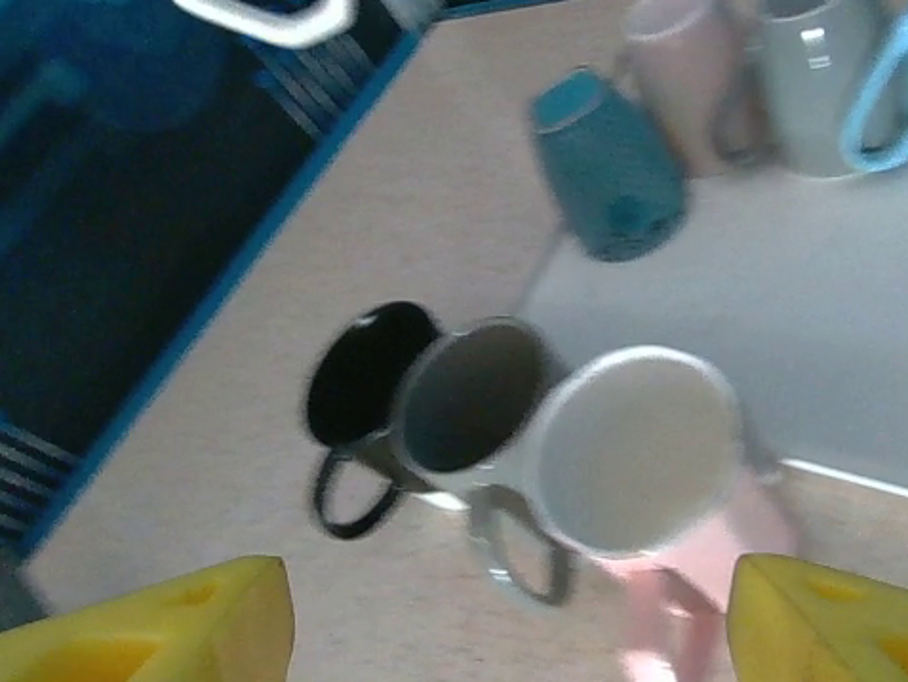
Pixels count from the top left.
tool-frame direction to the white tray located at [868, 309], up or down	Down.
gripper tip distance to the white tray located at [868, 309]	0.336 m.
